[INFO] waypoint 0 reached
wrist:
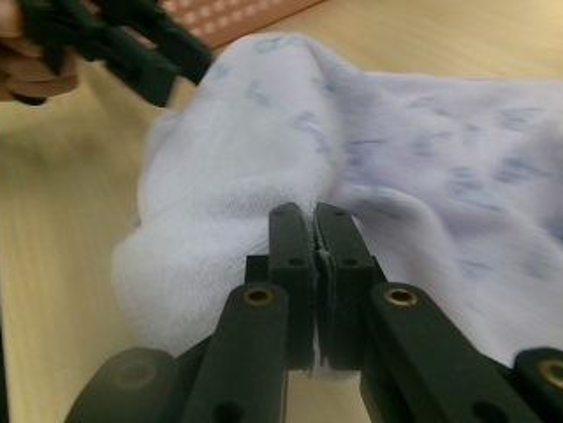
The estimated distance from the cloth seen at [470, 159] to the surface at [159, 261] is 193 millimetres.
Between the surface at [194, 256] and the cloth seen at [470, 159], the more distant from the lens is the cloth seen at [470, 159].
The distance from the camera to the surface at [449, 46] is 321 millimetres.
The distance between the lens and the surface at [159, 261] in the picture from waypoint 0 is 115 millimetres.
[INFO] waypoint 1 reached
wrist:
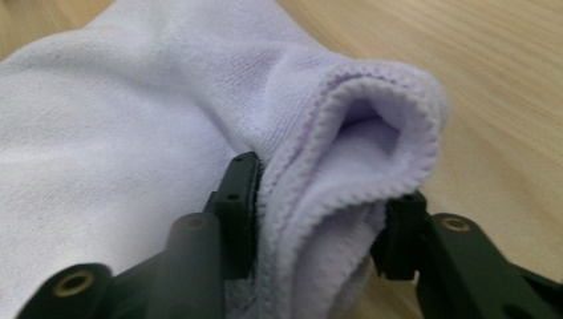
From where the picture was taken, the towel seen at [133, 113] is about 138 millimetres away.
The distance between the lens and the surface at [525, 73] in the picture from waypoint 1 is 120 millimetres.
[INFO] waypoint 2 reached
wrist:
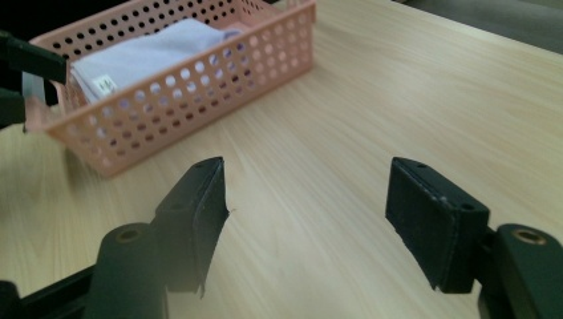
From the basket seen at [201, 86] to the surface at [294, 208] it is 150 millimetres.
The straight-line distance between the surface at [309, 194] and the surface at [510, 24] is 1652 millimetres.
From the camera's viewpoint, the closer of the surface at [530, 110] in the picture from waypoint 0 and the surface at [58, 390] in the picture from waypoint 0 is the surface at [58, 390] in the picture from waypoint 0.
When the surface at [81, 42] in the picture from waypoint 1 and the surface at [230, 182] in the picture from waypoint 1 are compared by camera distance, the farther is the surface at [81, 42] in the picture from waypoint 1.
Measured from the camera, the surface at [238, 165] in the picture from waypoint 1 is 92 millimetres away.
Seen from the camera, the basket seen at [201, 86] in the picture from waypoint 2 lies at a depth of 285 millimetres.
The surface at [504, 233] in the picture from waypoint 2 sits 63 millimetres from the camera.
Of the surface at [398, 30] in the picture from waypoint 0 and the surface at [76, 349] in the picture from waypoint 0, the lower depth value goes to the surface at [76, 349] in the picture from waypoint 0.
